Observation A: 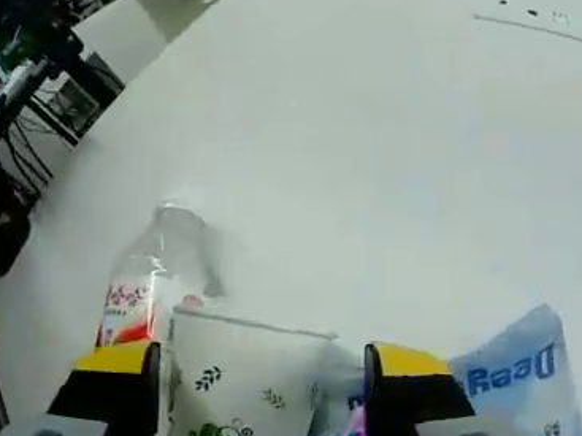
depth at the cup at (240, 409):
3.8 inches
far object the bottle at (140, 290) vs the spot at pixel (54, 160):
the spot at pixel (54, 160)
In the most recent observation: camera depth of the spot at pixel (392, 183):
7.5 inches
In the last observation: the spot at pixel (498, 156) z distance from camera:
6.7 inches
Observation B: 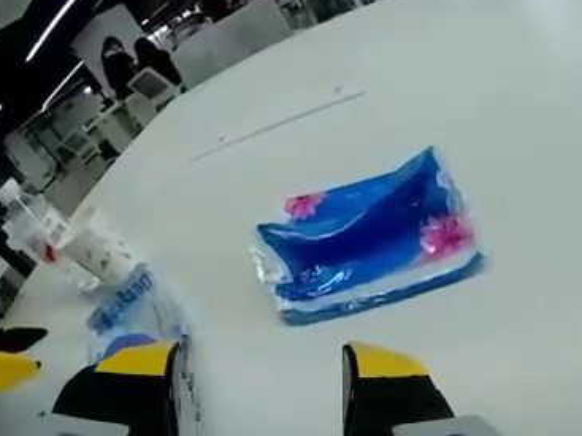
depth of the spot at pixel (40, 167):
164.4 inches
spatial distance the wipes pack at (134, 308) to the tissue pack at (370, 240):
8.5 inches
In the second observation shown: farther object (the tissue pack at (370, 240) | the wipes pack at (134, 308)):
the wipes pack
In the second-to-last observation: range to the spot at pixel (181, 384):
4.1 inches
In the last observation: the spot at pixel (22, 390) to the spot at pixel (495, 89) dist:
25.1 inches
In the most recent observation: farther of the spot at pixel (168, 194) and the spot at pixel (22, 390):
the spot at pixel (168, 194)
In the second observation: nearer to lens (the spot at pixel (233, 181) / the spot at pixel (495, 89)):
the spot at pixel (495, 89)
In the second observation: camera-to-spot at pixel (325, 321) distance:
7.7 inches
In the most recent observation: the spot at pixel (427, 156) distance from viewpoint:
7.2 inches
